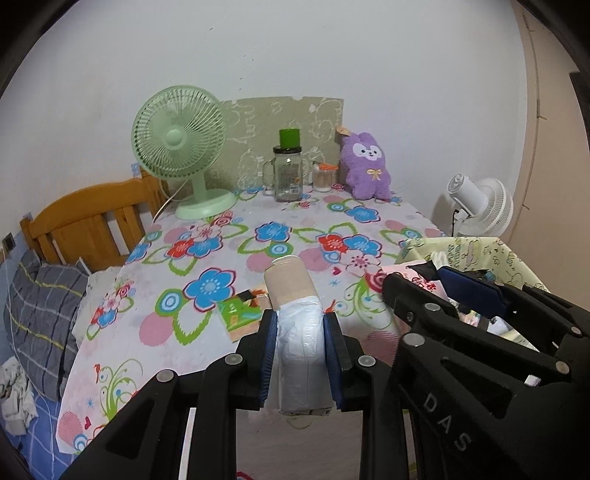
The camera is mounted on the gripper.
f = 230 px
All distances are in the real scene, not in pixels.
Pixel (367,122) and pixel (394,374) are 28.9 inches apart.
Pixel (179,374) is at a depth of 8.0 inches.
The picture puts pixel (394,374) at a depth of 2.2 inches.
